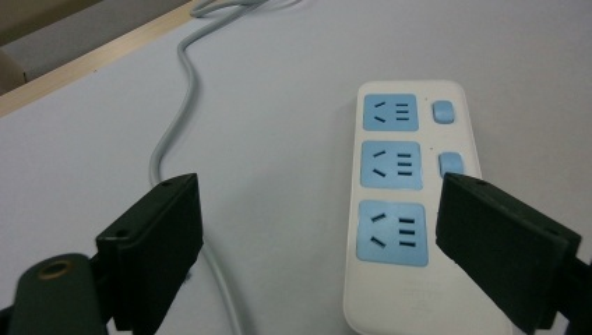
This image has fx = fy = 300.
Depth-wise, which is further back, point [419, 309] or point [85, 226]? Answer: point [85, 226]
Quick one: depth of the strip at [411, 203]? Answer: 16.6 cm
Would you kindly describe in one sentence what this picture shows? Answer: A white power strip with light blue socket panels and a grey cable lie on a pale surface, with two black gripper fingers reaching in from the sides.
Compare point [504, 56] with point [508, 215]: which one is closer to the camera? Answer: point [508, 215]
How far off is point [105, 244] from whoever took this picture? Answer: 6.4 cm
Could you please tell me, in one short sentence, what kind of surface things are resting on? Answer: They are resting on a plain, light grey or white flat surface.
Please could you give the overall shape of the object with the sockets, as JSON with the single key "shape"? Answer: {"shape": "rounded rectangle"}
